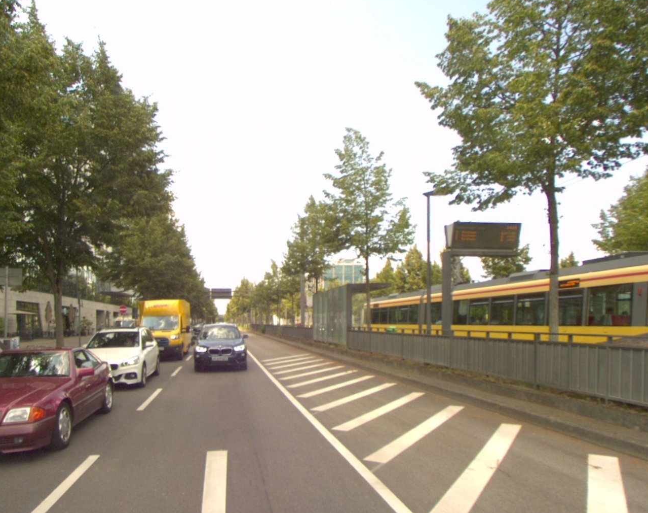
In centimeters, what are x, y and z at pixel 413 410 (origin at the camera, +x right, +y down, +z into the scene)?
(161, 287, 870)

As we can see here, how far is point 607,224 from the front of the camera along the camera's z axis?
22.2m

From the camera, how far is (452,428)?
716cm

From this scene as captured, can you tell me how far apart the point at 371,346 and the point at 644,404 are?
10430 millimetres

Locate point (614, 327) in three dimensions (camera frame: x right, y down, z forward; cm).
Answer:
(839, 224, 1527)

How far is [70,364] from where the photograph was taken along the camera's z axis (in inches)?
254

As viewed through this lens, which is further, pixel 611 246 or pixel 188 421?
pixel 611 246

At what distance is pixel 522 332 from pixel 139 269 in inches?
1095

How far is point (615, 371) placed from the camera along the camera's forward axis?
666cm

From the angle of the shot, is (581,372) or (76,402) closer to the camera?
(76,402)

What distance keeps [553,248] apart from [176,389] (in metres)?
8.85

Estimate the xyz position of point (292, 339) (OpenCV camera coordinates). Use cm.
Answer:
(-245, 603, 3320)

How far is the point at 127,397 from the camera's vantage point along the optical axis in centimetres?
1013

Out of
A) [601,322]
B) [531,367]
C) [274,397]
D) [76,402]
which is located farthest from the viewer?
[601,322]

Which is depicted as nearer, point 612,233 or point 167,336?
point 167,336

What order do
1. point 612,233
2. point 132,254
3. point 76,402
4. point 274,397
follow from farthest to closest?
point 132,254 → point 612,233 → point 274,397 → point 76,402

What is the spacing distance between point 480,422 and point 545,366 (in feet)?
4.51

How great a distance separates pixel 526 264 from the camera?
2913 cm

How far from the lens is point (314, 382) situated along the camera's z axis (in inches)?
496

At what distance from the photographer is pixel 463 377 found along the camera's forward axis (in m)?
10.7

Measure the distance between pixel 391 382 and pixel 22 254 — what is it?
44.0ft

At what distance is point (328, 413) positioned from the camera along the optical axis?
832cm

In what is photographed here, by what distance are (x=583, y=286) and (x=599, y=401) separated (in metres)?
11.0
